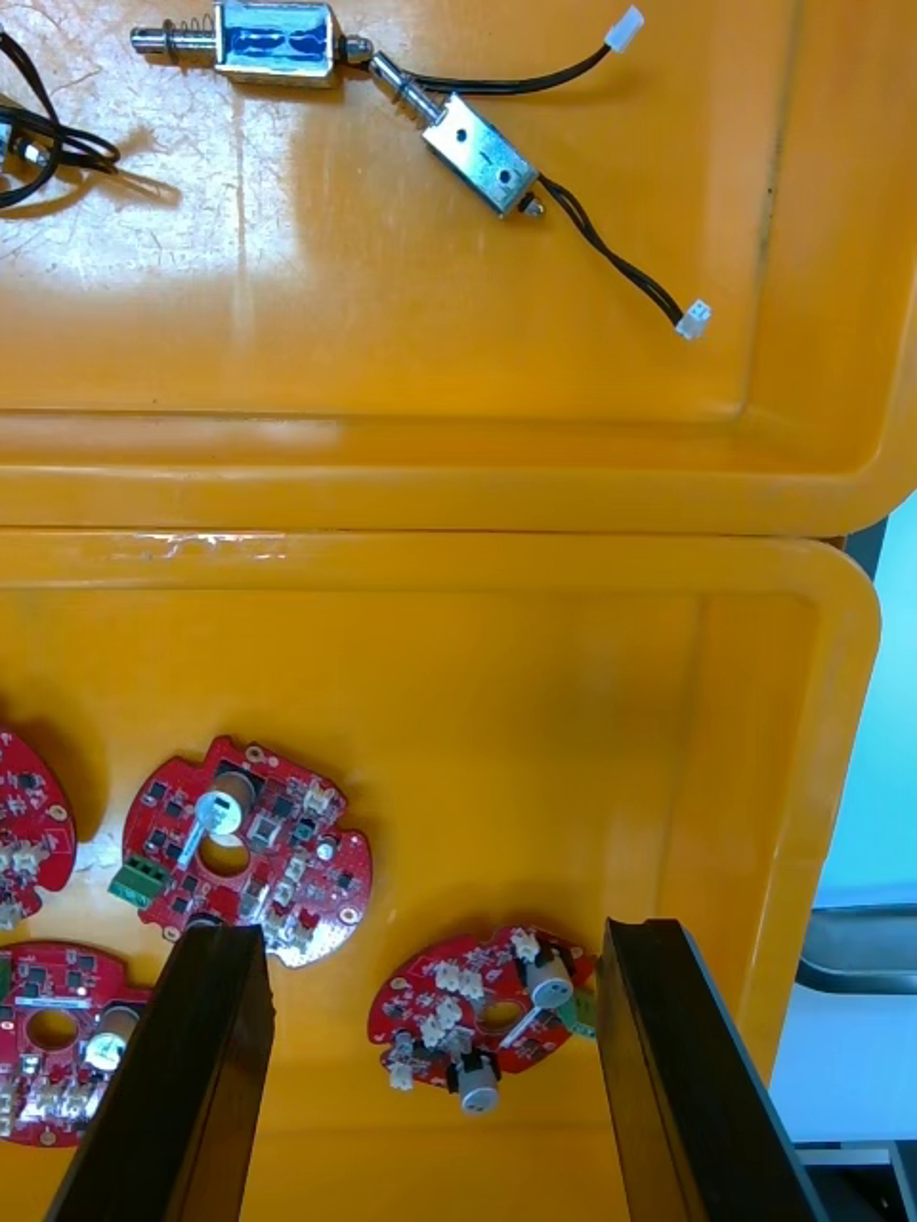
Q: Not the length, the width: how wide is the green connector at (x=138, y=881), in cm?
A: It's about 1.6cm across.
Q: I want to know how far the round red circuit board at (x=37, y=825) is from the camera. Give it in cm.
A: 25.3cm or so.
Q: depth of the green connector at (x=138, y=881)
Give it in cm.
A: Roughly 26.3cm.
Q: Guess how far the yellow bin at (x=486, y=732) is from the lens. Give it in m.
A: Roughly 0.266m.
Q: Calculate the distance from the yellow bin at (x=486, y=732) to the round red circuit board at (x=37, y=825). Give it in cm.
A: 15.7cm
